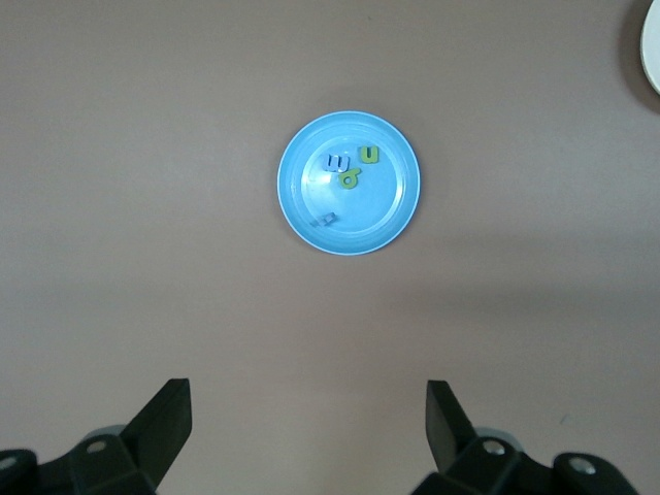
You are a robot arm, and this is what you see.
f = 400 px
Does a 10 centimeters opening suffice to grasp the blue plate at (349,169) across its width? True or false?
false
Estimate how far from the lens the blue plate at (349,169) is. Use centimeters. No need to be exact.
The camera sees the blue plate at (349,169) at a depth of 57 centimeters.
